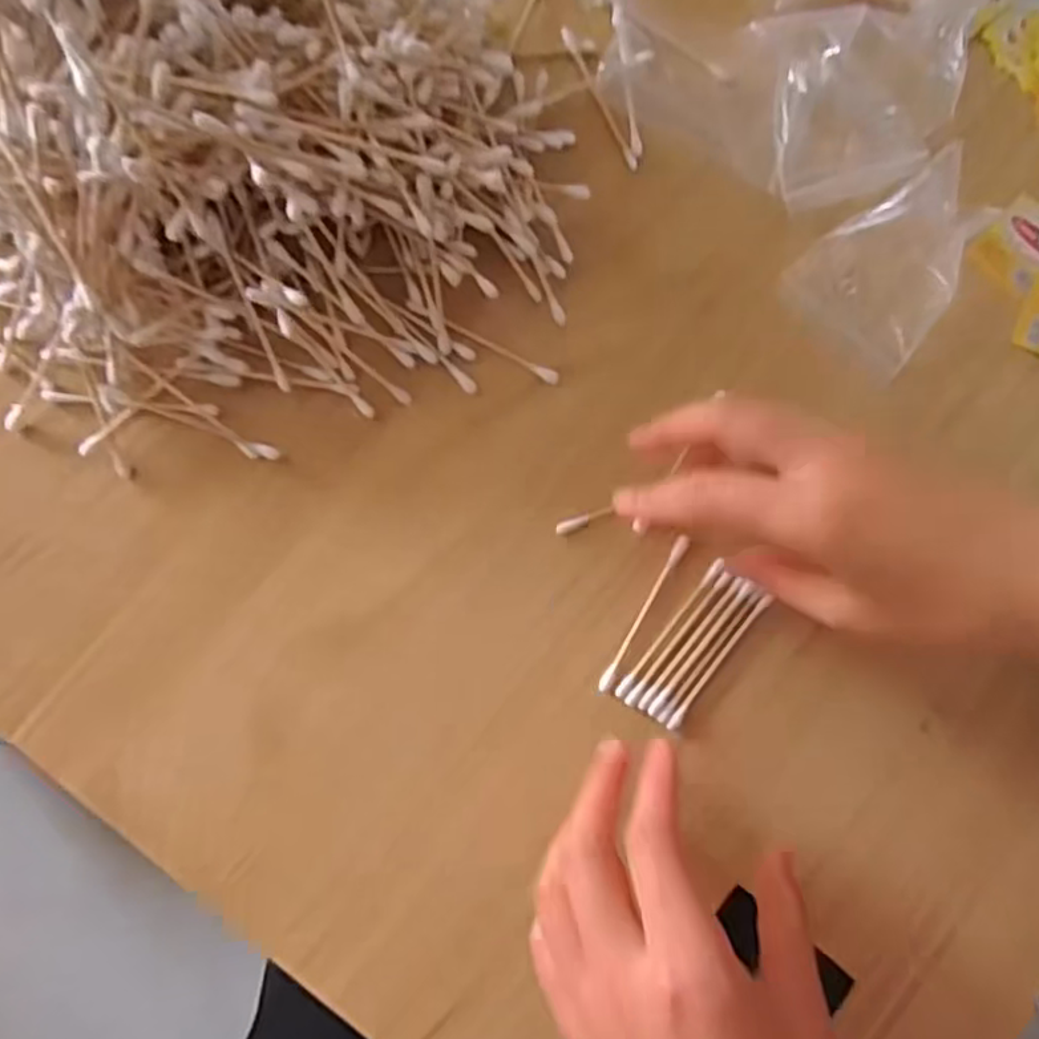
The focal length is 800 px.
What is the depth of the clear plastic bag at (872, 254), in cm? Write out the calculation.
Edge pixels: (796, 314), (962, 147)
Actual size: about 10.2 cm
Size in pixels = sqrt((962 - 796)^2 + (314 - 147)^2) = 235 px
Distance from the camera = focal length * actual size / size in pixels = 800 * 10.2 / 235 = 34.7 cm
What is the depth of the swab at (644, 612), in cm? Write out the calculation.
Edge pixels: (686, 536), (600, 693)
Actual size: about 7.4 cm
Size in pixels = sqrt((686 - 600)^2 + (693 - 536)^2) = 179 px
Distance from the camera = focal length * actual size / size in pixels = 800 * 7.4 / 179 = 33.1 cm
